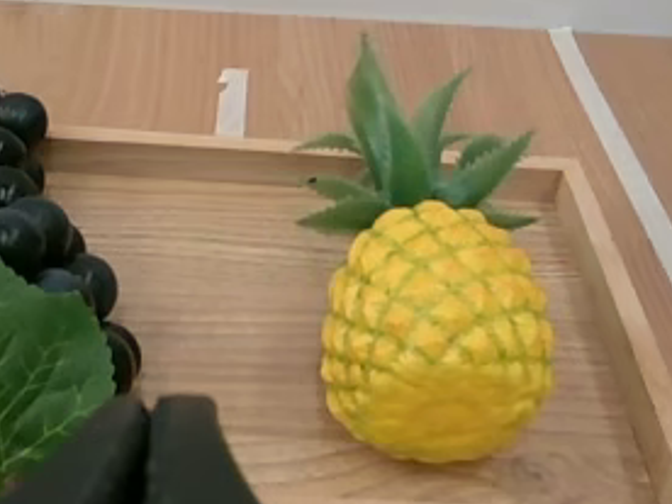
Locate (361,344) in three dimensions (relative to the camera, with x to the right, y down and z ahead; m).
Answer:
(0.006, 0.022, 0.235)

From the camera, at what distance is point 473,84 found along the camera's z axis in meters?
0.442

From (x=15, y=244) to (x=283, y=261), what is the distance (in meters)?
0.103

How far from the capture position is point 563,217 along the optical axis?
13.69 inches

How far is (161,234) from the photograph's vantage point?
32.4 cm

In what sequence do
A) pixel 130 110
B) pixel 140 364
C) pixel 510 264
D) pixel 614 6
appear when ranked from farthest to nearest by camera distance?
1. pixel 614 6
2. pixel 130 110
3. pixel 140 364
4. pixel 510 264

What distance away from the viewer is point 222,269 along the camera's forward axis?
1.030 feet

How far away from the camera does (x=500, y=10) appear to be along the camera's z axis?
1.594 ft

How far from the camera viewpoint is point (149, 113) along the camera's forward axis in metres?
0.398

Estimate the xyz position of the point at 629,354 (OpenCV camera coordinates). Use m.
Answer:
(0.085, 0.029, 0.286)

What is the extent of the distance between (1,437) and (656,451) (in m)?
0.171

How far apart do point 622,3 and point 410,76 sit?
0.419 feet

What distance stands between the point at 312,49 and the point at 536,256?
0.174 meters

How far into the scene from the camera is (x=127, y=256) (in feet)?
1.027

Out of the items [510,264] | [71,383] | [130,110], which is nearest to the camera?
[71,383]

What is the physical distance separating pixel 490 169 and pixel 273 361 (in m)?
0.086

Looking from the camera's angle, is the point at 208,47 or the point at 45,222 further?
the point at 208,47

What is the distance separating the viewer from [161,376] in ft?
0.904

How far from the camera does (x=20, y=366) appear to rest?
0.722 feet

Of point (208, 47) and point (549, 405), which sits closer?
point (549, 405)

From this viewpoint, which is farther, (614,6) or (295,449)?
(614,6)

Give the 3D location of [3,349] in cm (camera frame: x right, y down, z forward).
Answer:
(-7.8, 2.3, 21.9)

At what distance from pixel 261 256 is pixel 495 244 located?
0.319 ft
